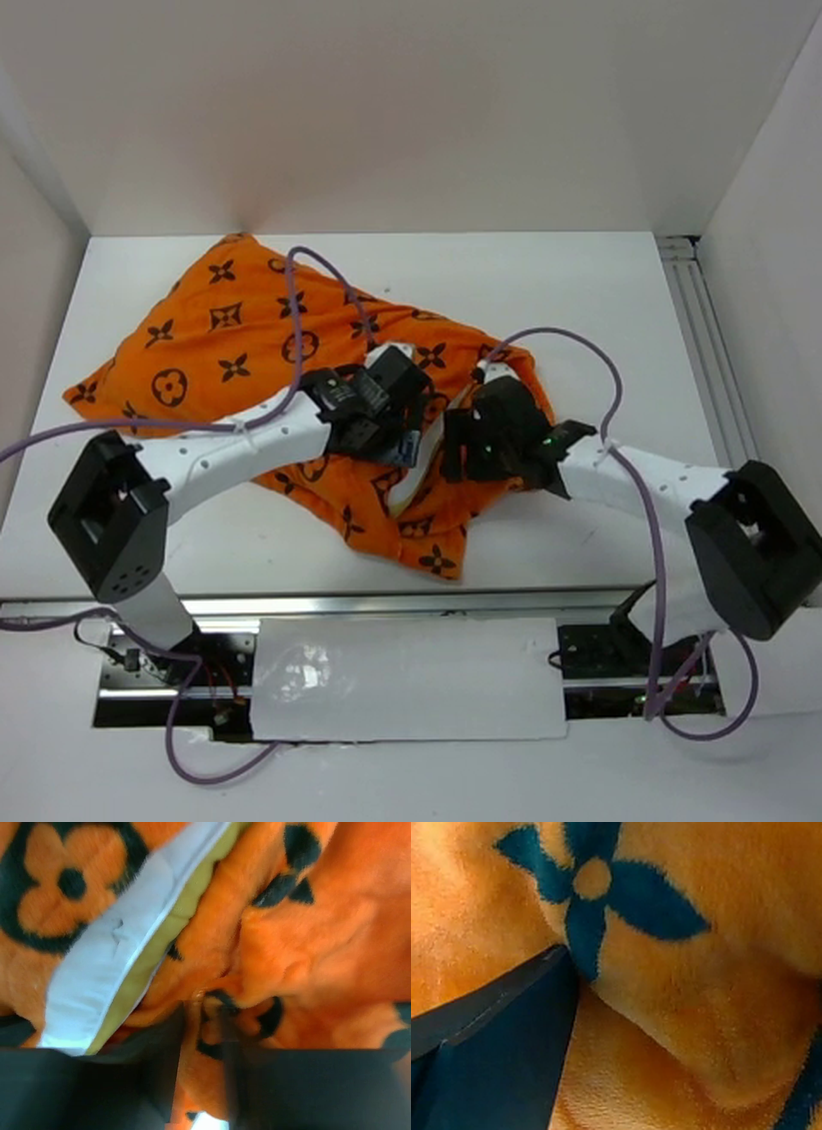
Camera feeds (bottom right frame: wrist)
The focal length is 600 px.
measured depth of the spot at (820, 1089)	14.4 centimetres.
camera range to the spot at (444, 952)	14.2 centimetres.
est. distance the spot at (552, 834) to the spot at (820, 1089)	8.6 centimetres.
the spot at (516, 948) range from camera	14.1 centimetres.
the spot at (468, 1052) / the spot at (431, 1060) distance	0.8 centimetres.
